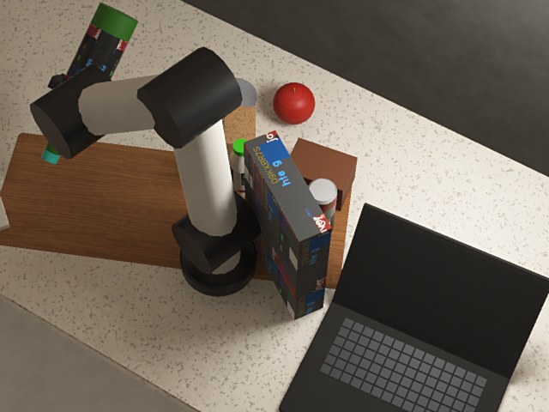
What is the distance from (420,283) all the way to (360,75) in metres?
0.721

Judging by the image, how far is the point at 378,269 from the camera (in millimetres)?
1897

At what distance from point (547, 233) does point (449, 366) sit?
338 millimetres

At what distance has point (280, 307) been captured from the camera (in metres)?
1.965

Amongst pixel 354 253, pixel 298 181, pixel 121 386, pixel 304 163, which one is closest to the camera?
pixel 298 181

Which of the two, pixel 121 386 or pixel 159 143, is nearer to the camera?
pixel 159 143

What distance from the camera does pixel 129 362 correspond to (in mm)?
1910

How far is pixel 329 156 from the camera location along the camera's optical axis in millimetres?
2037

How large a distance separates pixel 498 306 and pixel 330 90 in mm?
599

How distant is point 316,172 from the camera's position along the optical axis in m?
2.020

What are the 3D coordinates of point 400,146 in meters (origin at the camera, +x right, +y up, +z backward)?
(0.243, 0.115, -2.140)

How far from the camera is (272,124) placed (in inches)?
85.20

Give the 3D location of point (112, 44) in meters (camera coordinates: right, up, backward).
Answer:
(-0.287, 0.287, -1.969)

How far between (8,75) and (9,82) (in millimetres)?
17

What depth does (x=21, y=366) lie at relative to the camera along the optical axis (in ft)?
8.363

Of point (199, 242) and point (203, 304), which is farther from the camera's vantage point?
point (203, 304)

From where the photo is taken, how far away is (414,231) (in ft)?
6.051
